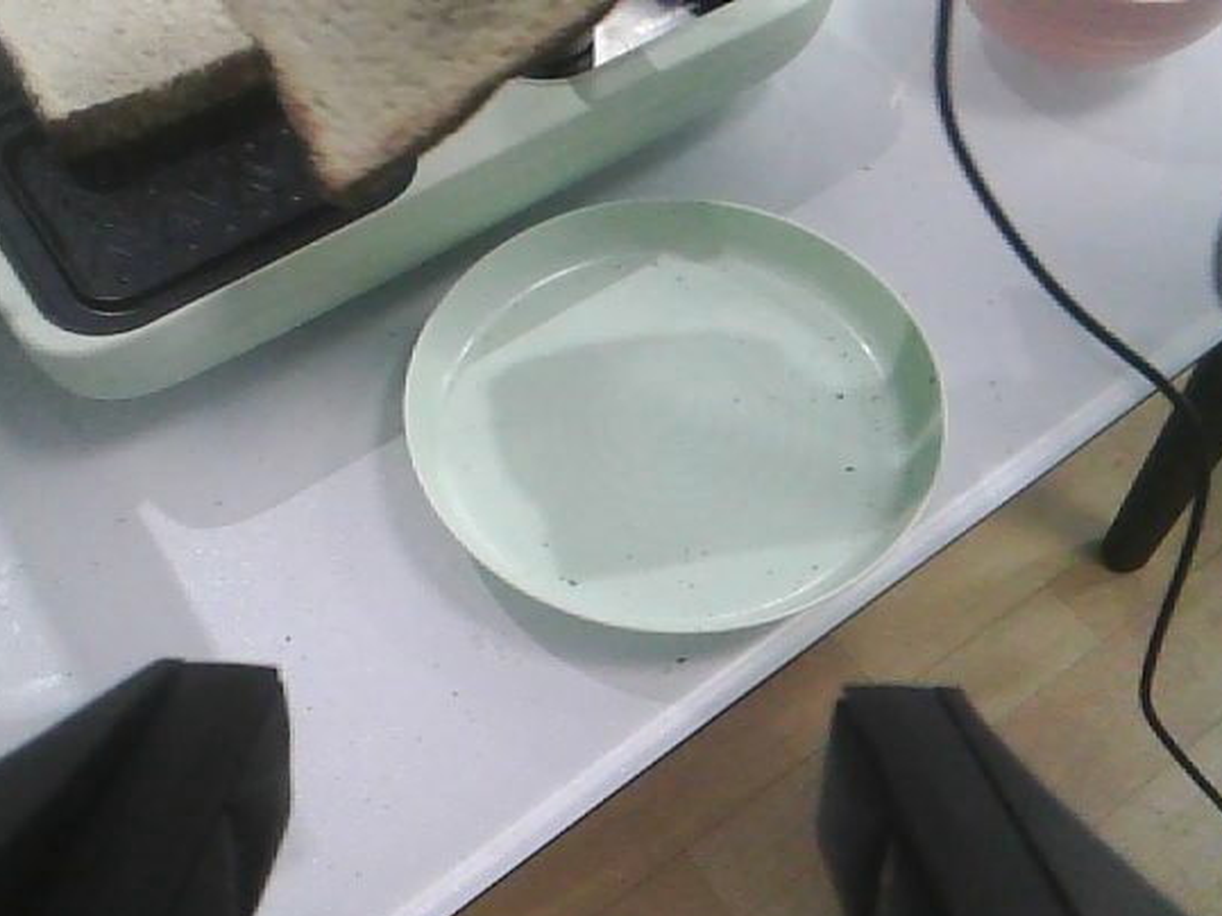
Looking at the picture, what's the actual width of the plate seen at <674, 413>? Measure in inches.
7.2 inches or so.

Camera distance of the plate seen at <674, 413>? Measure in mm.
396 millimeters, roughly.

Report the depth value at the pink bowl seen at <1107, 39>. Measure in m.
Around 0.449 meters.

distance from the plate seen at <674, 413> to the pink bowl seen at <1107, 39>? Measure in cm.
Estimated: 24.1 centimeters.

